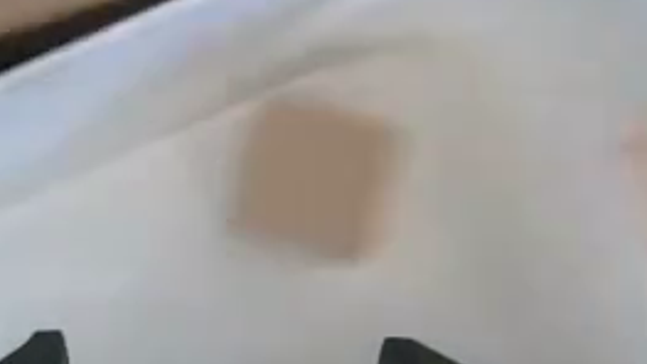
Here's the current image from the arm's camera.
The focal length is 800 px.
Quick one: the spot at pixel 252,62 or the spot at pixel 493,200, which is farther out from the camera?
spot at pixel 493,200
How far off is the spot at pixel 124,180 from whoever took this picture, in m?
0.190
If I'm looking through this camera, how far away is the spot at pixel 495,45, in m?
0.218
What is the distance between the camera and the spot at pixel 65,82, in m?
0.127
Could you estimate how far the spot at pixel 119,215 is from the camera, in m?
0.190
how far away is the spot at pixel 562,87 from the camera in this shot
In m, please.
0.221
Find the real distance, not the image one, between the spot at pixel 124,180 and the spot at pixel 65,82. In m, please.
0.066
